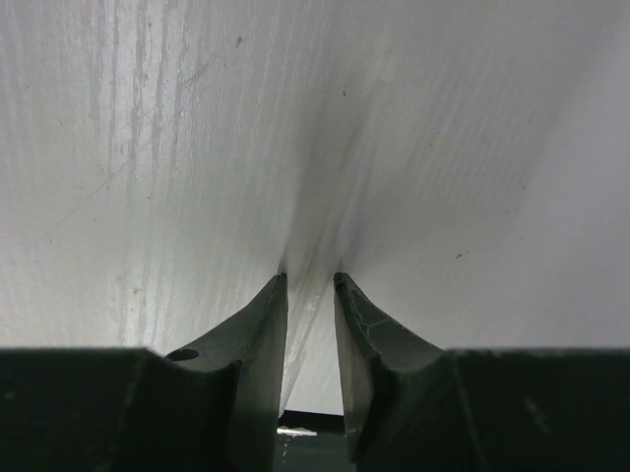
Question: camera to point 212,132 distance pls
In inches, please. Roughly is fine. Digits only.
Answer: 5

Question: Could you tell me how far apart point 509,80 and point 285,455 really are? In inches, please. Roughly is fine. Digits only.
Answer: 8

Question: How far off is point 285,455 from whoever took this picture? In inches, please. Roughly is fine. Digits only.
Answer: 8

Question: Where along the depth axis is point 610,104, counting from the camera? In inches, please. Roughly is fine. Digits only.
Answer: 5

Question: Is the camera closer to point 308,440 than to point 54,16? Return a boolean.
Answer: False

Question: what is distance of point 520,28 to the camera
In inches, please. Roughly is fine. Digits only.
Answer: 4

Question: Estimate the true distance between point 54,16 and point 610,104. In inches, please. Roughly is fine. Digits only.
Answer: 6

